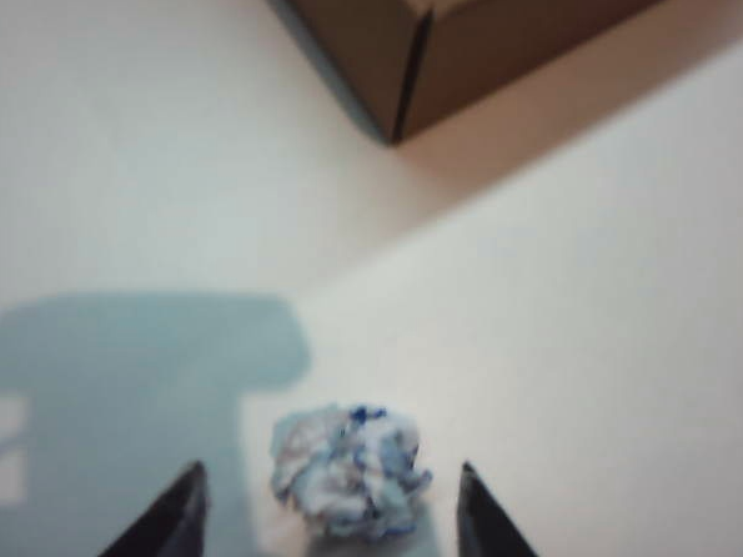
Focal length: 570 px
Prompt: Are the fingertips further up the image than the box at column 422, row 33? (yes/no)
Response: No.

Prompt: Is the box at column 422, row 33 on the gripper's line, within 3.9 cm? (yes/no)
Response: No

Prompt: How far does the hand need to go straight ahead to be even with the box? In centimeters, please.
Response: The forward offset of the box from the gripper's fingertips along the tool axis is 7.7 cm.

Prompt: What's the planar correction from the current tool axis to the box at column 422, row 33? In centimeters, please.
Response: Aligning the claw with the box at column 422, row 33 in the gripper's frame takes 1.7 cm to the right and 6.1 cm up.

